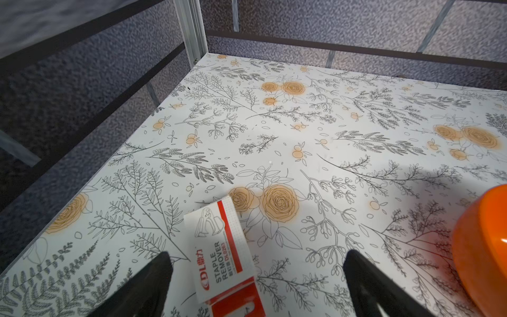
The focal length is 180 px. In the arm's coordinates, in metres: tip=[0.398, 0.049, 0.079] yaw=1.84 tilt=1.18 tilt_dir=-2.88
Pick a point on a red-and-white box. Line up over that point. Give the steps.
Red-and-white box: at (222, 263)
Going straight down, the gripper lands at: (256, 272)
Gap right in the picture ≈ -0.024 m
Gap up in the picture ≈ 0.004 m
Picture right, in the arm's axes = (cos(yaw), sin(yaw)) = (cos(1.84), sin(1.84)) = (-0.266, 0.964)
Picture up, in the arm's axes = (-sin(yaw), cos(yaw)) = (-0.964, -0.266)
Move = gap right × picture right + gap up × picture up = -0.024 × (-0.266, 0.964) + 0.004 × (-0.964, -0.266) = (0.003, -0.024) m
Target = tip + move = (0.398, 0.049) + (0.003, -0.024) = (0.401, 0.025) m
Length of the move = √(0.003² + (-0.024)²) = 0.024 m
Lined up before moving (within 0.02 m)? 0.024 ≥ 0.02, so no
